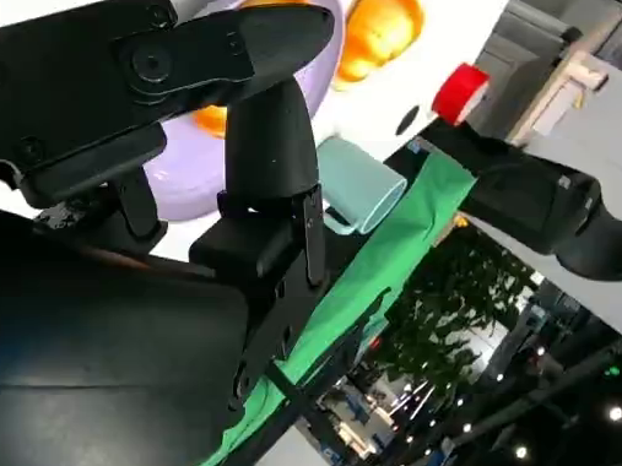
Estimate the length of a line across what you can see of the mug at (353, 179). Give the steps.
Physical size ≈ 7.2 cm
Endpoints: (334, 208), (370, 156)
Apparent size = sqrt((370 - 334)^2 + (208 - 156)^2) = 63 px
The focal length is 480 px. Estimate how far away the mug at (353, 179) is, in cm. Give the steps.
Depth = focal length * physical size / apparent size = 480 * 7.2 / 63 = 54.9 cm
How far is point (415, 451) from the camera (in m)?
4.781
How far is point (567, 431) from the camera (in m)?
4.385
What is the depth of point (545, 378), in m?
4.470
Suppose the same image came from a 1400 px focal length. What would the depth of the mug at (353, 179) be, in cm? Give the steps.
Depth = focal length * physical size / apparent size = 1400 * 7.2 / 63 = 160.0 cm
